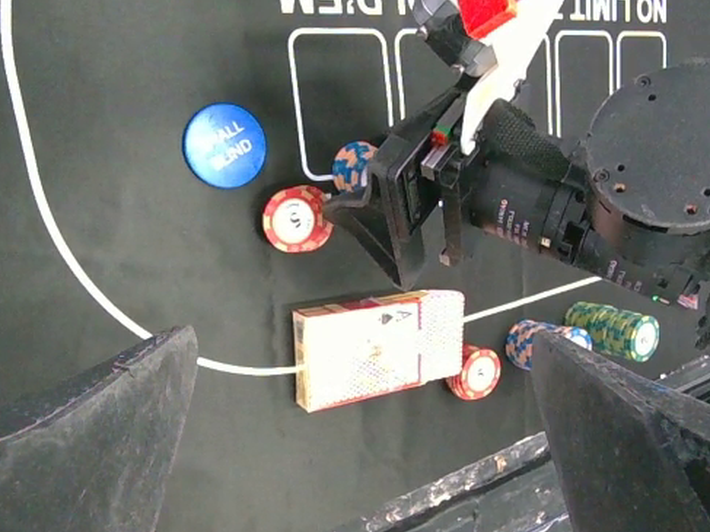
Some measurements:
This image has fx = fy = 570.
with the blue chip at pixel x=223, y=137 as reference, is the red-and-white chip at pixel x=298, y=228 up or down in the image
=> down
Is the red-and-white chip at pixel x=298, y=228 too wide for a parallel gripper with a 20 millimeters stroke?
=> Yep
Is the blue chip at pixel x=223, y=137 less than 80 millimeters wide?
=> Yep
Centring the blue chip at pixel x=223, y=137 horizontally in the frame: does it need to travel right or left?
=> right
